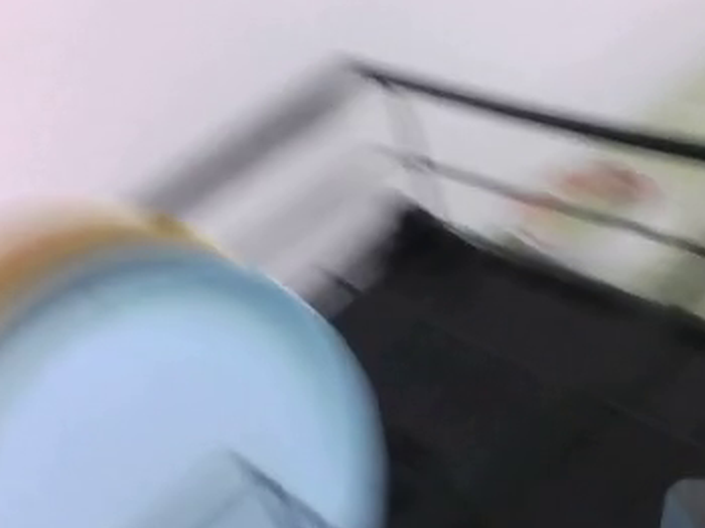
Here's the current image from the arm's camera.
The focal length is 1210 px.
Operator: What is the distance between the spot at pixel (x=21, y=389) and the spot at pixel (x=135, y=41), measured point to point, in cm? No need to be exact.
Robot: 21
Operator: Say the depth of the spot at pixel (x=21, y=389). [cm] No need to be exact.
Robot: 46
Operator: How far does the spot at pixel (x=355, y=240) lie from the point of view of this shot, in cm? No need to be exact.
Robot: 71
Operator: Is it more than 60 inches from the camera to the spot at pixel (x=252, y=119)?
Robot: Nope.
